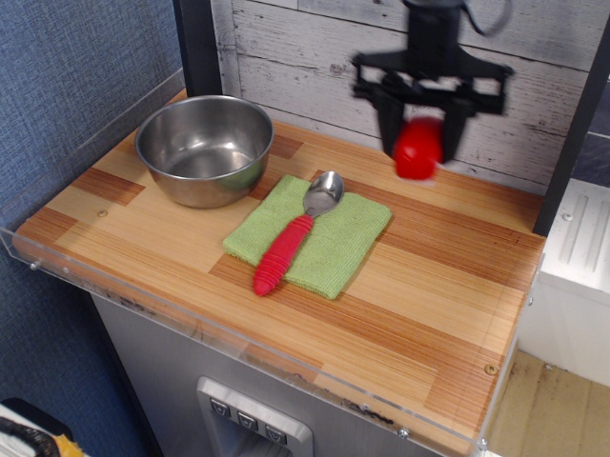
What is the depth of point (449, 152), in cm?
39.2
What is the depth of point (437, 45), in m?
0.351
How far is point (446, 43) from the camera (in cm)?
34.8
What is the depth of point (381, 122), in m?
0.396
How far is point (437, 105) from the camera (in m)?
0.383
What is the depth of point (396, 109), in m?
0.389
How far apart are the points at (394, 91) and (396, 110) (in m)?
0.013
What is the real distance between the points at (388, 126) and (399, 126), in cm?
1.9
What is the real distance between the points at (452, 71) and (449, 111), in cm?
2.5
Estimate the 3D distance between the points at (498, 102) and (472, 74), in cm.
2.6
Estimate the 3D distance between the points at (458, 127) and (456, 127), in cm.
0.2
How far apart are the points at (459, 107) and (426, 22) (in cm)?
5.7
